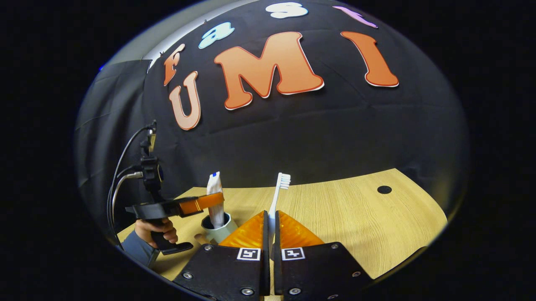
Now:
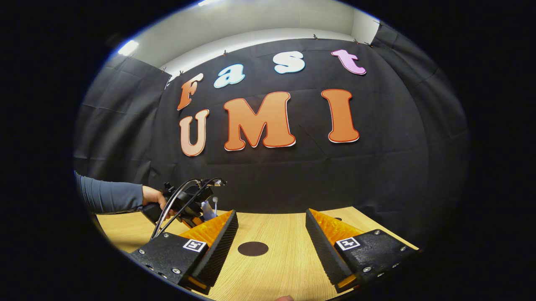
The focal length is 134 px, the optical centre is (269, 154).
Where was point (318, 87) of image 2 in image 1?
[334, 28]
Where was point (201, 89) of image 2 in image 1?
[185, 56]
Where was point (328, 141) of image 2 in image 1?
[366, 84]
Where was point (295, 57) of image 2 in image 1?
[293, 6]
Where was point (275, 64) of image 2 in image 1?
[270, 12]
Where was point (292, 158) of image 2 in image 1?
[322, 106]
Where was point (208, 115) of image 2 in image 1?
[197, 76]
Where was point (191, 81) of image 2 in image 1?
[172, 55]
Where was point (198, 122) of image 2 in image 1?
[188, 88]
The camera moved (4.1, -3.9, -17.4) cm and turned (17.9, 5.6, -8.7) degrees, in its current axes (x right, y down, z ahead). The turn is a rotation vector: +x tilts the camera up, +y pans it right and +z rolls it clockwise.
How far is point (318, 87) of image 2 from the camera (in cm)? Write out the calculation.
Match in image 1: (334, 28)
Lens distortion: too large to triangulate
Estimated depth ≈ 53.7 cm
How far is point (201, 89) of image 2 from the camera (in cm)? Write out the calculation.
Match in image 1: (185, 56)
Lens distortion: too large to triangulate
Estimated depth ≈ 73.4 cm
